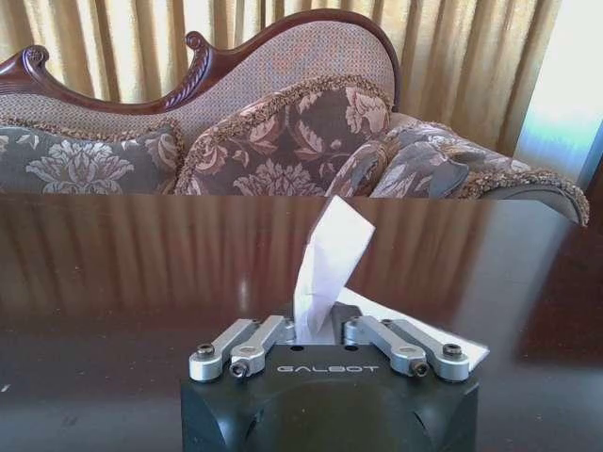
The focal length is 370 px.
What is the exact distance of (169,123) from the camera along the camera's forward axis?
1287mm

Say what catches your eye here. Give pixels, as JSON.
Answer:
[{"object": "white tissue", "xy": [328, 263]}]

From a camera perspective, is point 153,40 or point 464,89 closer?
point 153,40

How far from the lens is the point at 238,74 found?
1391 mm

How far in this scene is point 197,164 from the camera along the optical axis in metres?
1.230

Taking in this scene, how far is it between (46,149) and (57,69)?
875 millimetres

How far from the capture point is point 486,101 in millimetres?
2147

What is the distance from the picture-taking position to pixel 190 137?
4.494ft

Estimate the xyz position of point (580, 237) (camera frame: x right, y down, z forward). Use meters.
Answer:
(0.260, 0.009, 0.335)

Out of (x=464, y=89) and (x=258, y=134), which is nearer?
(x=258, y=134)

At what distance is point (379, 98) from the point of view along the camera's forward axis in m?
1.264

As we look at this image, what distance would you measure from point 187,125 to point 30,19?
41.54 inches

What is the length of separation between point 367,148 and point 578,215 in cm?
53.7

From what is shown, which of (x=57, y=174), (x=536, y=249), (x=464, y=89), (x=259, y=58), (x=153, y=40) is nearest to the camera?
(x=536, y=249)

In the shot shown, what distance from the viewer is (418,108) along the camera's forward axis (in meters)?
2.114

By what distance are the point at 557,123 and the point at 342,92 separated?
1.050 meters

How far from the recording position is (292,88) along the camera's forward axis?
1.221m

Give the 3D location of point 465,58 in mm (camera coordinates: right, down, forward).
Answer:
(924, -933, 2010)
